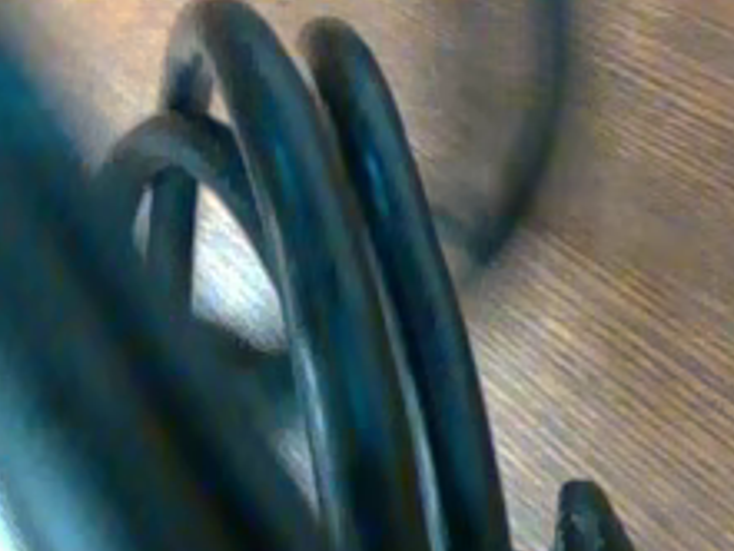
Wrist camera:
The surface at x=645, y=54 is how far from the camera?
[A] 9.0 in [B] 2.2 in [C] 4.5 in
[A] 9.0 in
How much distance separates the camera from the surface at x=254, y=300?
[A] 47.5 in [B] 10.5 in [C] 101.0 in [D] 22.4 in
[B] 10.5 in
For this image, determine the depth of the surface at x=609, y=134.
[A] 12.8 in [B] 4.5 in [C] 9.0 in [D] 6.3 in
[C] 9.0 in
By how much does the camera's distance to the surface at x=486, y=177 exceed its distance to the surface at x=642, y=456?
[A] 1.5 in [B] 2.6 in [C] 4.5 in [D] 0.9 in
[A] 1.5 in
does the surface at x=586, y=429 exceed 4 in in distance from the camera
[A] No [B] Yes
[B] Yes
